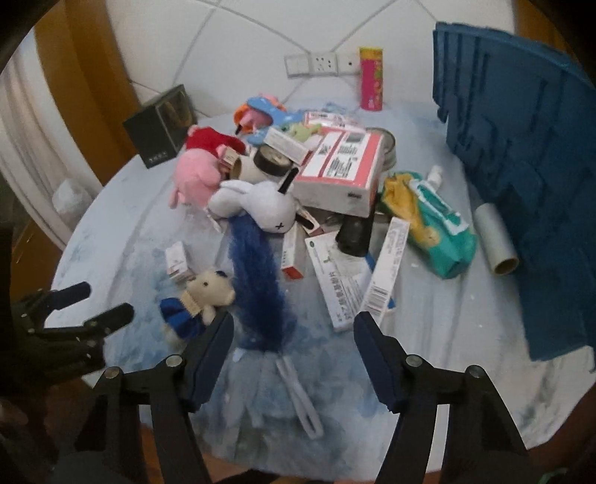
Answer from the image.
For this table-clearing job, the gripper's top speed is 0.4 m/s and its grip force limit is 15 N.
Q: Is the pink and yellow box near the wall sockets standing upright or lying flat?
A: Standing upright
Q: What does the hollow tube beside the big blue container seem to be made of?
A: Cardboard
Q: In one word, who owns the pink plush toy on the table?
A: Unknown
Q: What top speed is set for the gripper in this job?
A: The gripper's top speed is set to 0.4 m/s.
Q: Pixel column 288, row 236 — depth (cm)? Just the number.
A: 28.2
